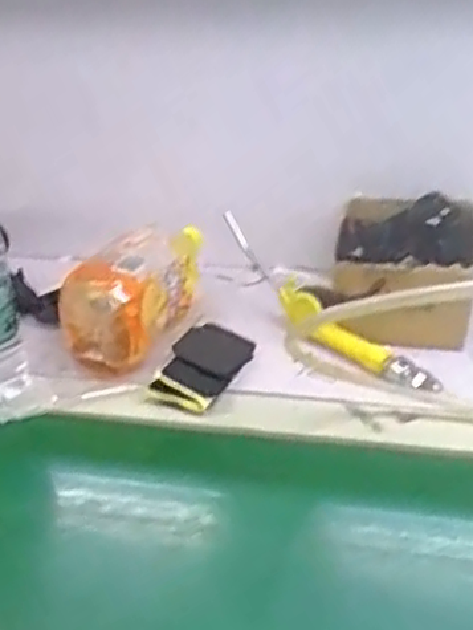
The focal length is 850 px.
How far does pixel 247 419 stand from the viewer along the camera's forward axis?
29.01 inches

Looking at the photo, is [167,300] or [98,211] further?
[98,211]

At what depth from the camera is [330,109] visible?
3.056 ft

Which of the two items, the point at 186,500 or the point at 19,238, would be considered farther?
the point at 19,238

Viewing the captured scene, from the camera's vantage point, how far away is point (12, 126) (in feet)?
2.988

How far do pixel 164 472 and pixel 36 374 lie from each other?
0.517ft

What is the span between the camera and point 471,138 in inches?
35.44

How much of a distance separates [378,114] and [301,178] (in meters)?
0.110

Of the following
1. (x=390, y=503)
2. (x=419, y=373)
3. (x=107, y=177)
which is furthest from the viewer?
(x=107, y=177)

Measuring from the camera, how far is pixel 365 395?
29.50 inches

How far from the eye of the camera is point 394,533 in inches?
26.10

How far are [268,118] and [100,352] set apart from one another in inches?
12.97

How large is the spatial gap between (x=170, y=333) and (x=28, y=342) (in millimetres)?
139

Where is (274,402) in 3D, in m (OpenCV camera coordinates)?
(0.033, 0.079, 0.755)

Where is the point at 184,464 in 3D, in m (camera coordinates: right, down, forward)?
(-0.045, 0.131, 0.729)

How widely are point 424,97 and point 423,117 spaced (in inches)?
0.81

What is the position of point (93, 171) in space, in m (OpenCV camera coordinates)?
(-0.163, -0.158, 0.979)

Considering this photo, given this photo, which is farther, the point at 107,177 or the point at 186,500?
the point at 107,177

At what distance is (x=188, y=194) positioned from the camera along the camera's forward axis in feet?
3.320

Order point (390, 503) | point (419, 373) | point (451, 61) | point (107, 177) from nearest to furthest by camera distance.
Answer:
1. point (390, 503)
2. point (419, 373)
3. point (451, 61)
4. point (107, 177)

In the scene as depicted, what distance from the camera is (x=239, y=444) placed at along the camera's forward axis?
2.373 feet

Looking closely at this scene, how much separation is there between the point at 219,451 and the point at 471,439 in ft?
0.675

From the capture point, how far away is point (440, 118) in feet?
2.967
